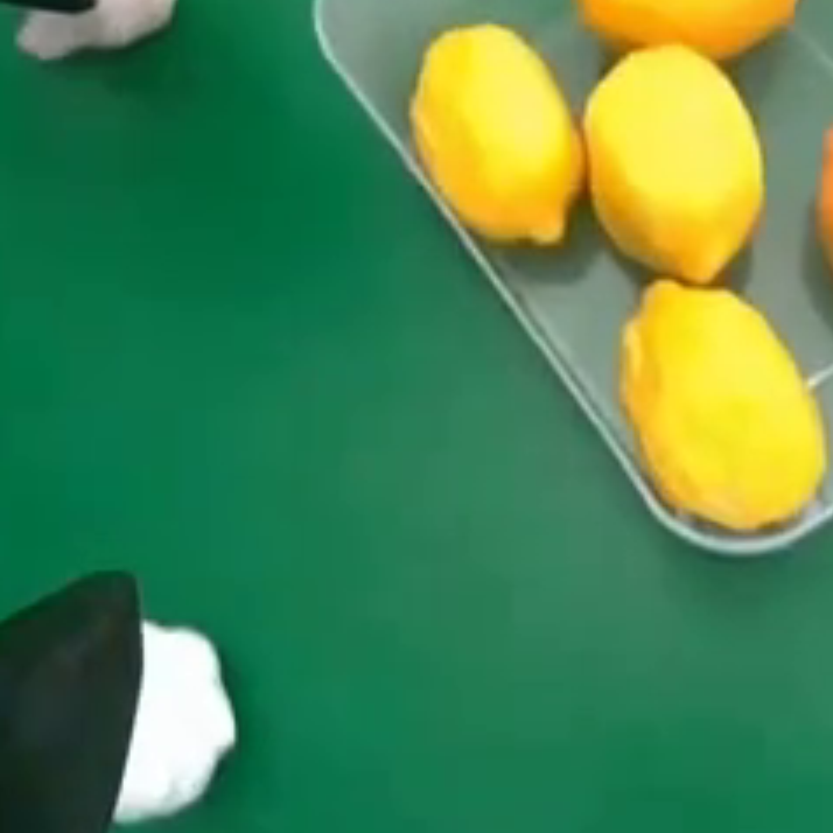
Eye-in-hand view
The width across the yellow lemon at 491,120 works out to 4.3 centimeters.
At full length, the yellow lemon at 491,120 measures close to 6.8 centimeters.
